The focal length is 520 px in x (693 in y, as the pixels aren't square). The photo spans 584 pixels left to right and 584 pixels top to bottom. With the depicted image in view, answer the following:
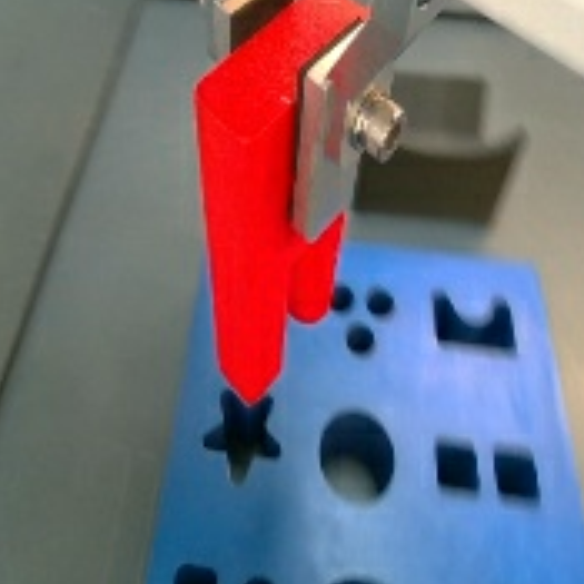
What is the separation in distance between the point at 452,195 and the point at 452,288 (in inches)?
3.81

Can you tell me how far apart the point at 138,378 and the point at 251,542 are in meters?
0.140

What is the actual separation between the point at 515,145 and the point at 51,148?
1.245ft

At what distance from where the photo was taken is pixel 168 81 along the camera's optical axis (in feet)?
1.712

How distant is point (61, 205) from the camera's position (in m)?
0.442

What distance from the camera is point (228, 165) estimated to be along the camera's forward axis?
0.403 feet

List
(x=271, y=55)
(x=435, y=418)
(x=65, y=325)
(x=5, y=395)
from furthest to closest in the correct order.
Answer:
(x=65, y=325), (x=5, y=395), (x=435, y=418), (x=271, y=55)

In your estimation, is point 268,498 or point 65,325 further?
point 65,325

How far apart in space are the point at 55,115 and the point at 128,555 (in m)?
0.298

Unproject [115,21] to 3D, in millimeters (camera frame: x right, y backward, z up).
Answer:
(-192, -550, 221)

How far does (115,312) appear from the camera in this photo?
39.5cm

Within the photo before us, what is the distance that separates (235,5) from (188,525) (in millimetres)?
215

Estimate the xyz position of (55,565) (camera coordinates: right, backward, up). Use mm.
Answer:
(-145, -311, -126)

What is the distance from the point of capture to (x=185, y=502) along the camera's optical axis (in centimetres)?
28.4

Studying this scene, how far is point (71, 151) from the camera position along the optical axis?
0.464 m

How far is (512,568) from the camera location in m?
0.278

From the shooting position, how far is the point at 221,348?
7.32 inches

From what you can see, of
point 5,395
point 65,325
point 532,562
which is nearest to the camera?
point 532,562

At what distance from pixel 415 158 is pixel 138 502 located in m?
0.275

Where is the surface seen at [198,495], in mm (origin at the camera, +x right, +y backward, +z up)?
(-52, -286, -84)

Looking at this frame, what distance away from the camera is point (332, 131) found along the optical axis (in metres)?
0.119

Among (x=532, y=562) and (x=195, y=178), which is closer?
(x=532, y=562)

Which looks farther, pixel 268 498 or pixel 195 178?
pixel 195 178
